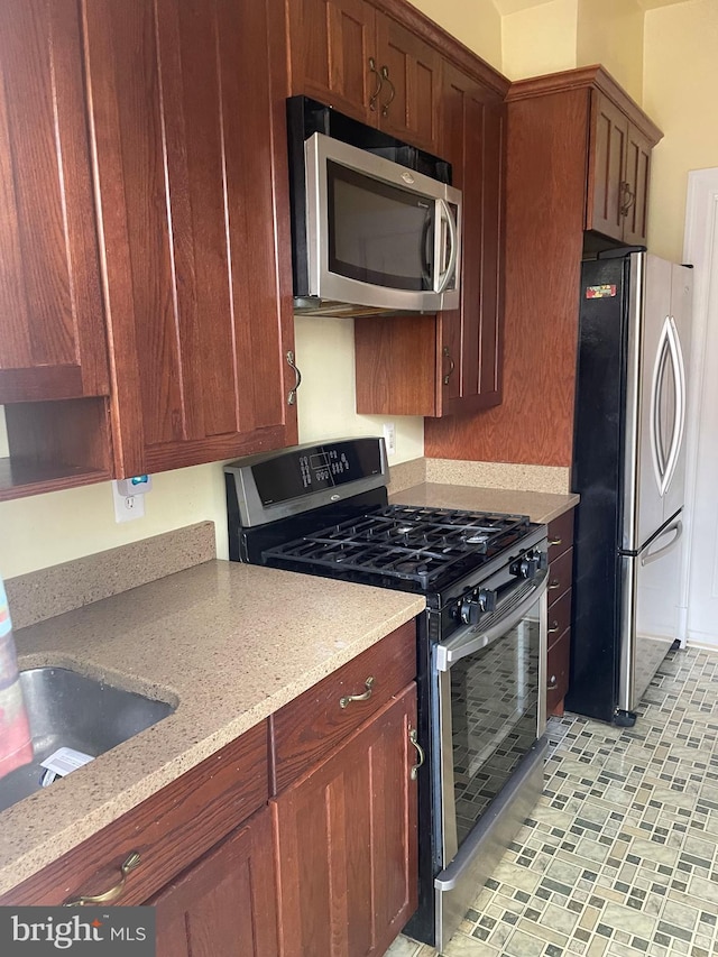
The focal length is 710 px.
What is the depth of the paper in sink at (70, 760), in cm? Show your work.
Opposite edges: (40, 764), (94, 757)
Real size ≈ 9.3 cm
Size in the image = sqrt((94 - 40)^2 + (764 - 757)^2) = 54 px
Depth = focal length * real size / size in the image = 710 * 9.3 / 54 = 122.3 cm
